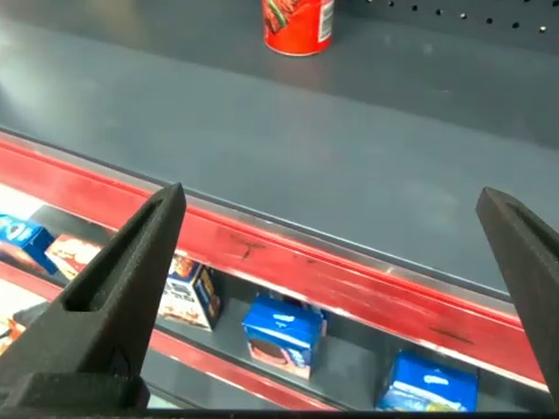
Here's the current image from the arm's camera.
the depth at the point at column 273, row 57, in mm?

Roughly 363 mm.

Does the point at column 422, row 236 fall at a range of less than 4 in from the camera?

Nope.

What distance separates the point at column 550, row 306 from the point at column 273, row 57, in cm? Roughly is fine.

33 cm

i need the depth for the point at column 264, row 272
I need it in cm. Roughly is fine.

Looks like 26 cm.

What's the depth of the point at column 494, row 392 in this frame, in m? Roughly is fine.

It's about 0.52 m away.

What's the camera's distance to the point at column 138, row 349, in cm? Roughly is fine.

The depth is 9 cm.

